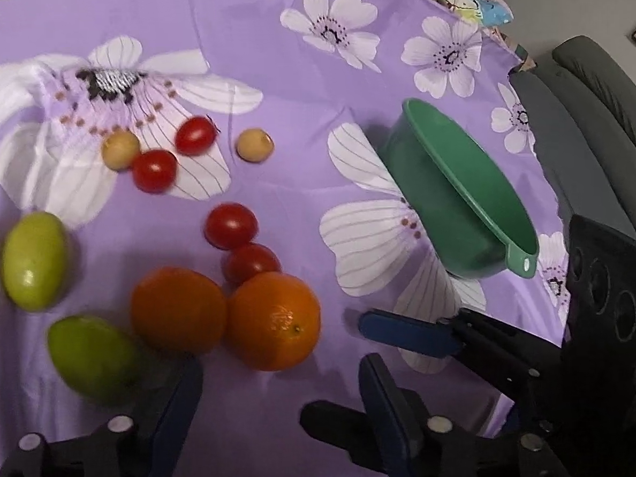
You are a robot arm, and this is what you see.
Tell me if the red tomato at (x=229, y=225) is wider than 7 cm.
No

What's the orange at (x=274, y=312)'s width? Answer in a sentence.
The real-world width of the orange at (x=274, y=312) is close to 4.1 cm.

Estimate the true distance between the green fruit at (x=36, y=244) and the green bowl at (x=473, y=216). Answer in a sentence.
The distance of the green fruit at (x=36, y=244) from the green bowl at (x=473, y=216) is about 26.9 cm.

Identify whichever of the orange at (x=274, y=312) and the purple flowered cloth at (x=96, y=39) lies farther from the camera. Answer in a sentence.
In this photo, of the orange at (x=274, y=312) and the purple flowered cloth at (x=96, y=39), the more distant one is the purple flowered cloth.

